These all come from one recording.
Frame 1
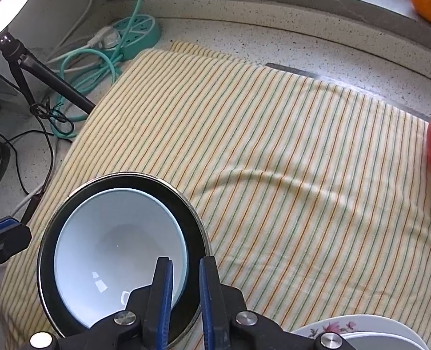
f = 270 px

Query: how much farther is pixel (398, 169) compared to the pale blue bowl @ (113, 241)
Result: The gap is 36 mm.
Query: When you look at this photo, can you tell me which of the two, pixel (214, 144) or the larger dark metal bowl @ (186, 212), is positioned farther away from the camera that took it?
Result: Looks like pixel (214, 144).
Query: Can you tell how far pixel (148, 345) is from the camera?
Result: It's 65 mm away.
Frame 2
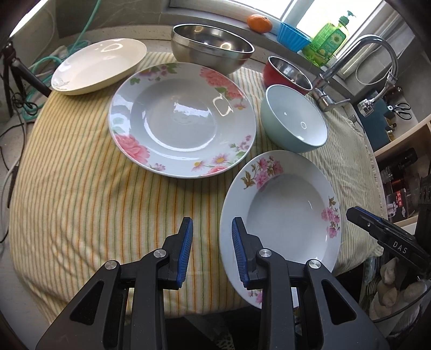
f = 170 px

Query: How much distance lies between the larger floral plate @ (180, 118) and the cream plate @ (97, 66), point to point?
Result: About 216 mm, straight-line.
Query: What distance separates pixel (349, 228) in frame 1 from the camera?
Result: The depth is 222 mm.
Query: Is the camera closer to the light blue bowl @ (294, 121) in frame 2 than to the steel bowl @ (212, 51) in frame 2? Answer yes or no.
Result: No.
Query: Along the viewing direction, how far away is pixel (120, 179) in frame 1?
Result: Approximately 200 mm.
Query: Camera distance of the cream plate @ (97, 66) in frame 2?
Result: Depth: 196 mm.
